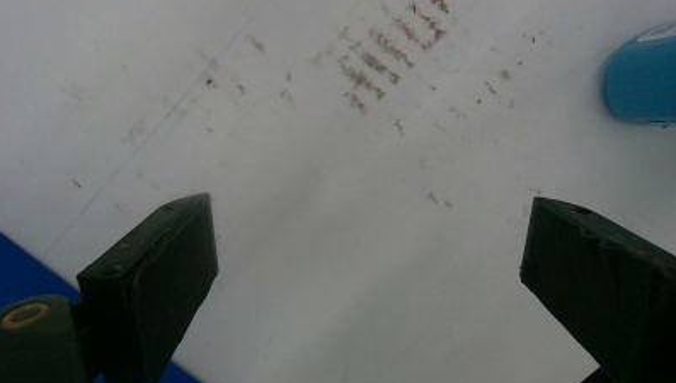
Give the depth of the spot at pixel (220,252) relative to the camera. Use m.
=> Roughly 0.21m.
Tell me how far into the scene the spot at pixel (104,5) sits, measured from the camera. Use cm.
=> Roughly 18cm.
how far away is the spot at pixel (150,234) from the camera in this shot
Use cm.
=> Roughly 7cm.
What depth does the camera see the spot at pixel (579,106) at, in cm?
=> Roughly 20cm.
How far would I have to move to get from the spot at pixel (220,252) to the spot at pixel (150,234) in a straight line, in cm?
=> Roughly 15cm.
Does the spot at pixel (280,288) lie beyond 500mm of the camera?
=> No.
